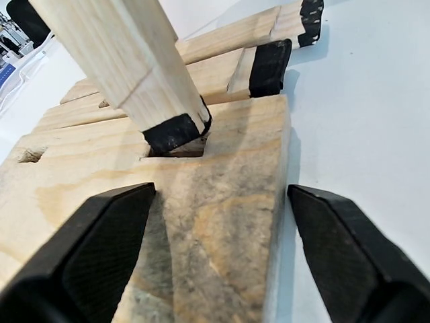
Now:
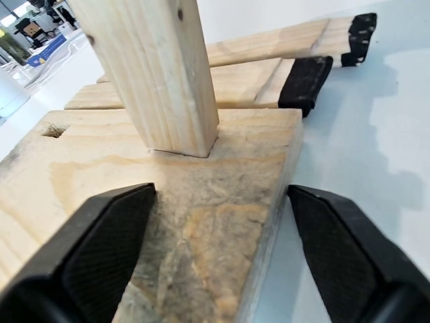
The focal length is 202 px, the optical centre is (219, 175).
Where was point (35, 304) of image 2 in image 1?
on the gripper
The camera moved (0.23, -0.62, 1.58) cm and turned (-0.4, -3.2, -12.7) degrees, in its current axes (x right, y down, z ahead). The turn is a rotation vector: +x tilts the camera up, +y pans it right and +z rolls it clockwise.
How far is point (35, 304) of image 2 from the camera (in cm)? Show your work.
Same point in image 1: it moves with the camera, so can't triangulate
Depth by eye ≈ 4.4 cm
